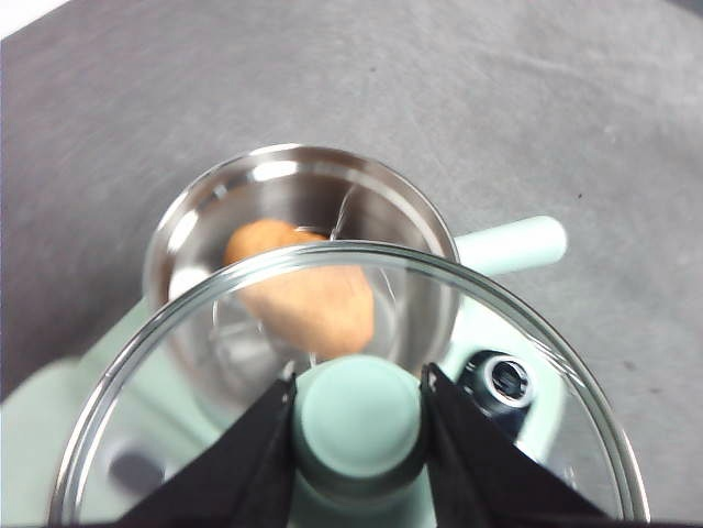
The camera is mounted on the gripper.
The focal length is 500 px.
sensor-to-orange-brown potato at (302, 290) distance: 18.6 cm
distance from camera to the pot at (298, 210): 30.0 cm
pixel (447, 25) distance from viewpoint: 57.2 cm
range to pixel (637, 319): 42.7 cm
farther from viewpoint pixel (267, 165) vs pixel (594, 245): pixel (594, 245)
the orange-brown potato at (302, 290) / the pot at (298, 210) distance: 12.3 cm
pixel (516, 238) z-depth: 30.2 cm
